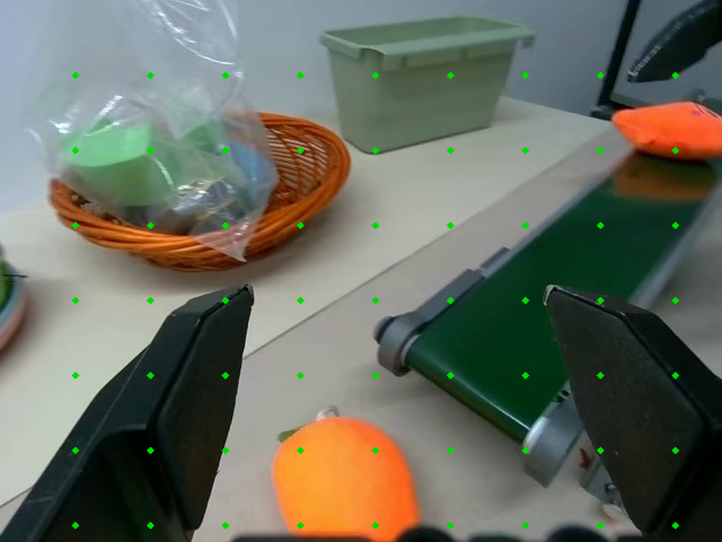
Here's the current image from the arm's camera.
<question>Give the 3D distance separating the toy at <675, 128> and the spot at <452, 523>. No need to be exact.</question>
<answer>430 mm</answer>
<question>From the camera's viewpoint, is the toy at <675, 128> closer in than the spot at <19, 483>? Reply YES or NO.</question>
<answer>NO</answer>
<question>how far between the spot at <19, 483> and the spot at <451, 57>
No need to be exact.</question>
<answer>612 mm</answer>
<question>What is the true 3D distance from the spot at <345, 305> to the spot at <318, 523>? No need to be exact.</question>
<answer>196 mm</answer>
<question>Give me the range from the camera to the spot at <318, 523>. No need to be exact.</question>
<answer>205 mm</answer>
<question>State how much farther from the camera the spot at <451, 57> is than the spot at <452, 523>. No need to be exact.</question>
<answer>344 mm</answer>
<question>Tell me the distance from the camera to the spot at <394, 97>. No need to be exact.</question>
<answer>579 mm</answer>
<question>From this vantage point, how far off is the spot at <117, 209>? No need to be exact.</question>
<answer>364 mm</answer>
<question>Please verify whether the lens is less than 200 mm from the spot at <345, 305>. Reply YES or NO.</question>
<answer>NO</answer>
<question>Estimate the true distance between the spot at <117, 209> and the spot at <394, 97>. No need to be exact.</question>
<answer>370 mm</answer>
